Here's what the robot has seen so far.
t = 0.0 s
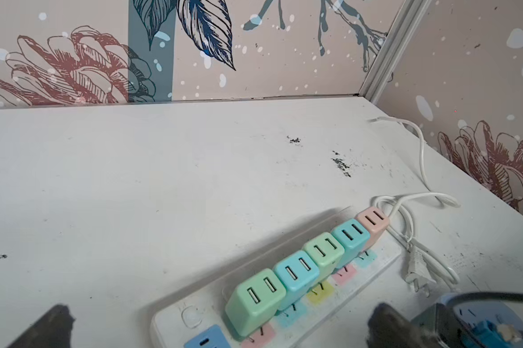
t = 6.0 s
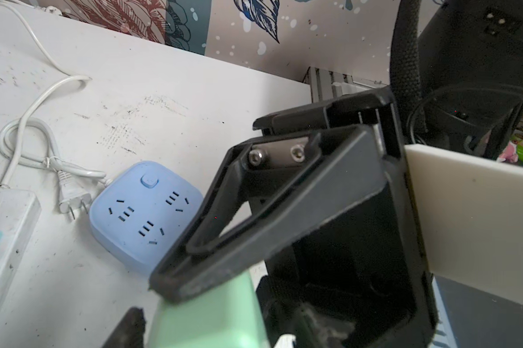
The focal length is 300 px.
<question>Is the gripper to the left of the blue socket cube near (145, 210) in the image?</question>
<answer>no</answer>
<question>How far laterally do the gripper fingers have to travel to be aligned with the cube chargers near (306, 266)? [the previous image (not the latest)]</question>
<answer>81 mm right</answer>
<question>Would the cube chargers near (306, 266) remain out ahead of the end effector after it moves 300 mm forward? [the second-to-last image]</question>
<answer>no</answer>
